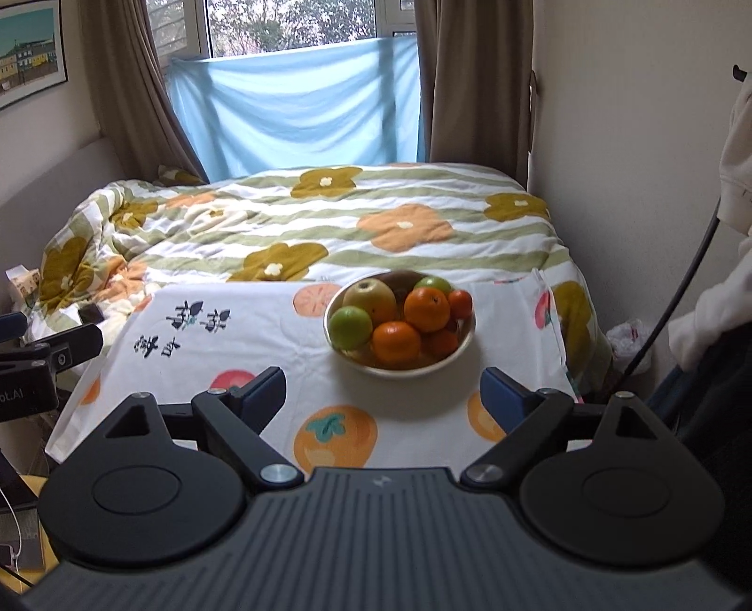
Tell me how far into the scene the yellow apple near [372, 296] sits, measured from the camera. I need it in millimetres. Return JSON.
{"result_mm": 448}
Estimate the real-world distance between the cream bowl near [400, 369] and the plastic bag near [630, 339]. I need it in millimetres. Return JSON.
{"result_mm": 723}
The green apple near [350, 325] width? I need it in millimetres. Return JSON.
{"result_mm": 53}
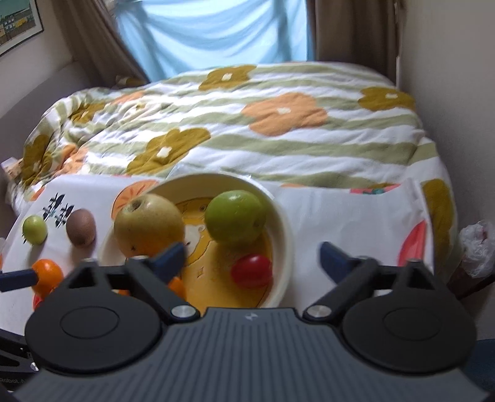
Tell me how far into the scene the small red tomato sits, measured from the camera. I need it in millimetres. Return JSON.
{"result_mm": 177}
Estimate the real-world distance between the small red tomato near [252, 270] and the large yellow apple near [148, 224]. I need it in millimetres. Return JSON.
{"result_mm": 97}
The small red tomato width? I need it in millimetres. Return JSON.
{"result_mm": 35}
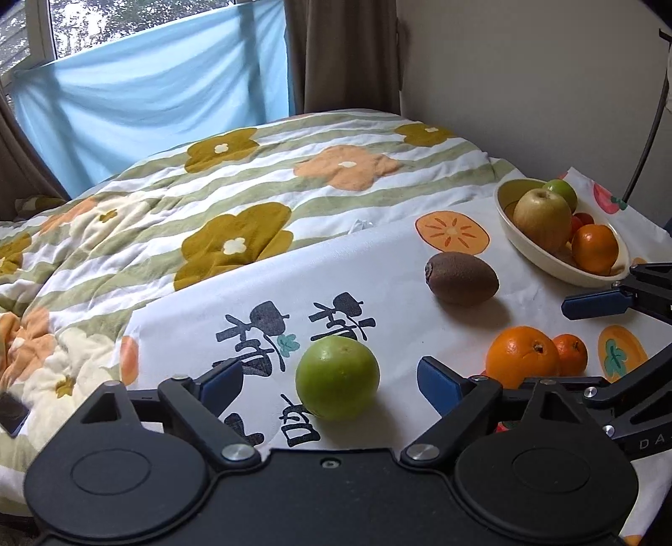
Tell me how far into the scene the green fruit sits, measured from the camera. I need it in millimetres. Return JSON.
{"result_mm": 173}
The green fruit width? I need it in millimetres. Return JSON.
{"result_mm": 51}
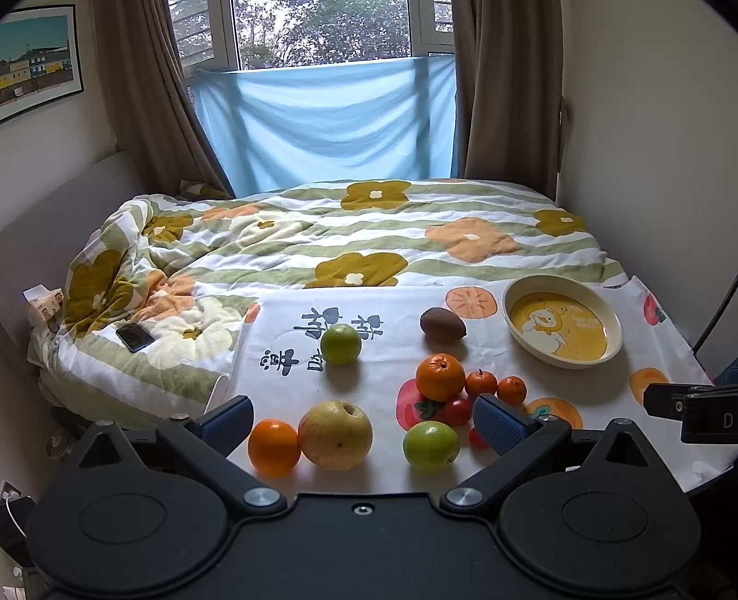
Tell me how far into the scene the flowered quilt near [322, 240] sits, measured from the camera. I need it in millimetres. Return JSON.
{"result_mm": 1097}
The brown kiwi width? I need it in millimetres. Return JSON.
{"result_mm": 43}
